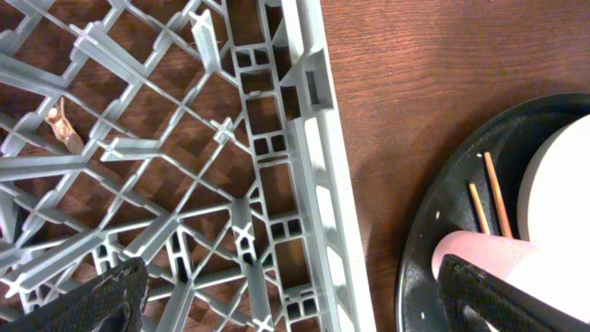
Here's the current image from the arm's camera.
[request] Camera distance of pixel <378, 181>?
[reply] 26.7 cm.
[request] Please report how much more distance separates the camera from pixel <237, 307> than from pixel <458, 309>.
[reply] 15.4 cm.
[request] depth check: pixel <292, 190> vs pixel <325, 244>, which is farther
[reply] Pixel <292, 190>.
